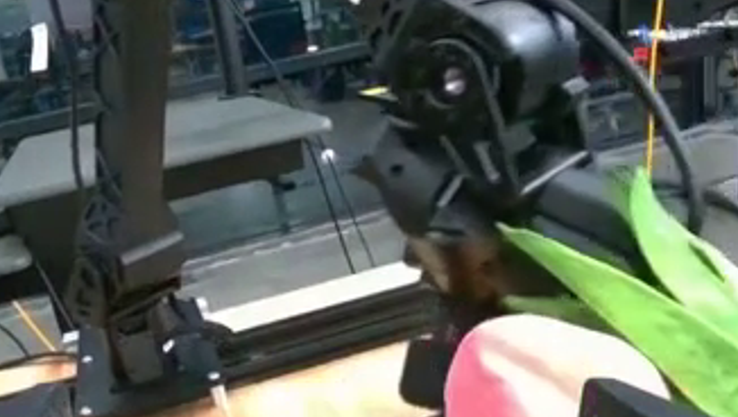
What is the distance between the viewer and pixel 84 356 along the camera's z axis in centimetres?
62.4

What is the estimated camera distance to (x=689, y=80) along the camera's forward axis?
383.5 cm

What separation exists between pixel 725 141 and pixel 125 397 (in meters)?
3.835

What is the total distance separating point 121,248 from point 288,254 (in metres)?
2.865

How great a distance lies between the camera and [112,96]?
501mm

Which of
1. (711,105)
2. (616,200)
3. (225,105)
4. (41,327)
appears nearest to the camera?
(616,200)

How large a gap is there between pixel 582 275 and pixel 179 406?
37.7 cm

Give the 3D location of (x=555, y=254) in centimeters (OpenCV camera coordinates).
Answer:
(7.6, 2.0, 31.6)

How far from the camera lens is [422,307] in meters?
0.669

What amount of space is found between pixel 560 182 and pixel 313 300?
0.418 metres

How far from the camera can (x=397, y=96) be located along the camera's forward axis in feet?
1.216

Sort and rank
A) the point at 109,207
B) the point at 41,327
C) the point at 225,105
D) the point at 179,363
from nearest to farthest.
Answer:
the point at 109,207, the point at 179,363, the point at 41,327, the point at 225,105

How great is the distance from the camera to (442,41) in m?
0.348

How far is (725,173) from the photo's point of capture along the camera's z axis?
3.473 metres

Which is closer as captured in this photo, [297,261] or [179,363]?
[179,363]

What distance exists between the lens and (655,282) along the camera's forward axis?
31.1 centimetres

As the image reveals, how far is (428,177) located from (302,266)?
9.513ft

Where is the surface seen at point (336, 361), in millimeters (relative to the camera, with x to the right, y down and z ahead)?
(-28, 128, 607)

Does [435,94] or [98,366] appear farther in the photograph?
[98,366]

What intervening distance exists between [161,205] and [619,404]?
1.624 ft

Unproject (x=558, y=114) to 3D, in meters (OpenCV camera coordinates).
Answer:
(0.086, -0.042, 0.361)

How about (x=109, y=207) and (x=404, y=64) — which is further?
(x=109, y=207)

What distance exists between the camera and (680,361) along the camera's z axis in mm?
277
